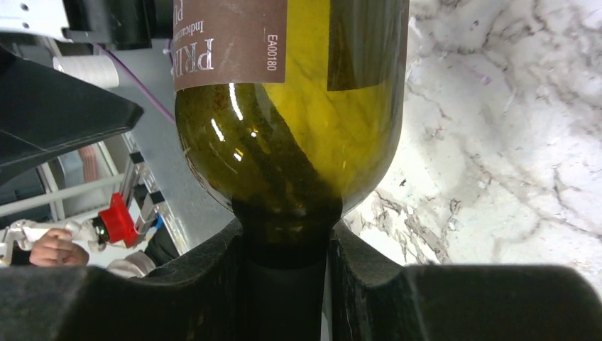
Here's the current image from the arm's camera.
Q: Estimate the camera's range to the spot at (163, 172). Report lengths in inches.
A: around 28.1 in
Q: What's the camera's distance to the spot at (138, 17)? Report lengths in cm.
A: around 34.8 cm
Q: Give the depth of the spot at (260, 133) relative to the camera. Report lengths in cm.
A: around 8.4 cm
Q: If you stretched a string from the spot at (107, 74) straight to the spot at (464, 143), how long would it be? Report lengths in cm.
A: around 78.8 cm
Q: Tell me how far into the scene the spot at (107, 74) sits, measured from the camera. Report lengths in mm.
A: around 719 mm
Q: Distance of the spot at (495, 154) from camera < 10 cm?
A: no
